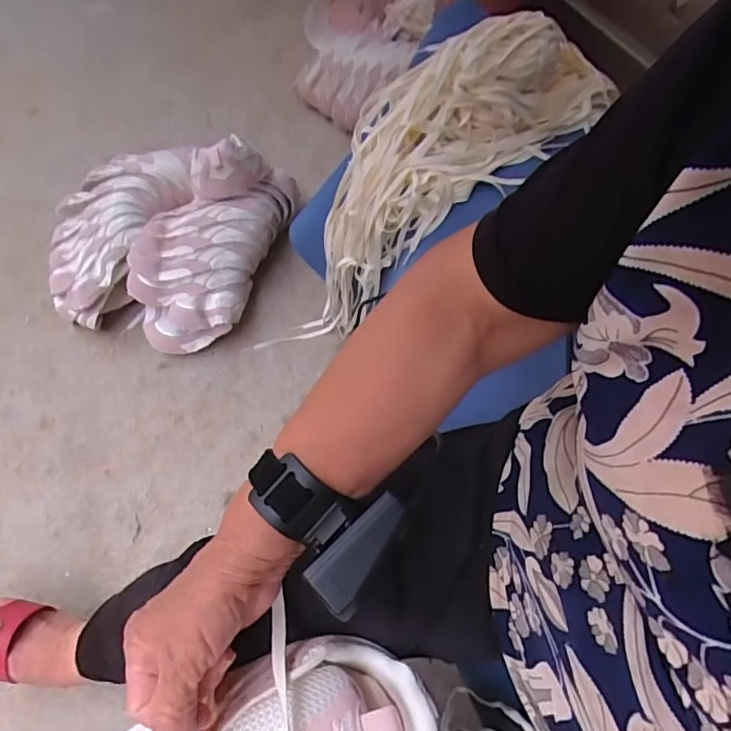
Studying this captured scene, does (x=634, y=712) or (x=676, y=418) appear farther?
(x=634, y=712)

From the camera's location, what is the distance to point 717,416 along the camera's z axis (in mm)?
206

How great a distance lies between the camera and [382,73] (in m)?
1.157

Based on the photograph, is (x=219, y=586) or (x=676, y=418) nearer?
(x=676, y=418)

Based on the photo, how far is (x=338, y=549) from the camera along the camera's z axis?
29.6 cm

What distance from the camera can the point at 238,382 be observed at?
2.941 ft

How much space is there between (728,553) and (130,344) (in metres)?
0.920

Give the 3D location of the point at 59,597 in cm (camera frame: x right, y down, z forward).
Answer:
(-42.7, 32.3, 73.9)

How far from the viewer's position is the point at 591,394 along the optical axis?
0.256 metres

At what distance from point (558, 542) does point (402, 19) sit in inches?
56.16

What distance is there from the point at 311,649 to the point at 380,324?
20.6 centimetres

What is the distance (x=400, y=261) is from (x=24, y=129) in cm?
105.4

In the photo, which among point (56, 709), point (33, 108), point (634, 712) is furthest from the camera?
point (33, 108)

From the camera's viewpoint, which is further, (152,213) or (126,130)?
(126,130)

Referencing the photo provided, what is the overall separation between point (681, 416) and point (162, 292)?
32.68 inches

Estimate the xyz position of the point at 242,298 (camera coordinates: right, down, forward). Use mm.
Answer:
(-212, -116, 915)

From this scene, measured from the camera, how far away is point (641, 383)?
0.742 ft

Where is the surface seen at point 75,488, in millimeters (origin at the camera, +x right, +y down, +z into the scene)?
(-442, 187, 809)

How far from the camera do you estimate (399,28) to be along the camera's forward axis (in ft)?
4.533

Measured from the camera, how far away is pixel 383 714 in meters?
0.321

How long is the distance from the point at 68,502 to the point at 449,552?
0.668 metres

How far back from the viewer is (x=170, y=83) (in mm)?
1107

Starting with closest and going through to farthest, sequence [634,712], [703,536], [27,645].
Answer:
[703,536] → [634,712] → [27,645]
